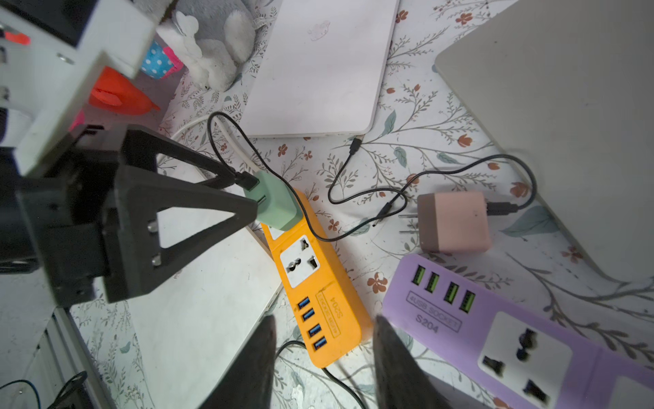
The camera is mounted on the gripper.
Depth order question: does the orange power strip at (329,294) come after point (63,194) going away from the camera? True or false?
True.
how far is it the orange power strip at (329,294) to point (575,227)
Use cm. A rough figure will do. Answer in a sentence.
The orange power strip at (329,294) and point (575,227) are 17cm apart.
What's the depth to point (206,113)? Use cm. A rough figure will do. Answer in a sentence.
Measured from the camera, point (206,113) is 44cm away.
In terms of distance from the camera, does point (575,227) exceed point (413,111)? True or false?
False.
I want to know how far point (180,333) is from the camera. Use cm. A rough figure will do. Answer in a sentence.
Point (180,333) is at a depth of 28cm.
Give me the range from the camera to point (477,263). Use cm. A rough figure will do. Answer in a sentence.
Looking through the camera, point (477,263) is about 17cm away.
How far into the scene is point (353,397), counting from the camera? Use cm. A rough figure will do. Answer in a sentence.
Judging by eye, point (353,397) is 18cm from the camera.
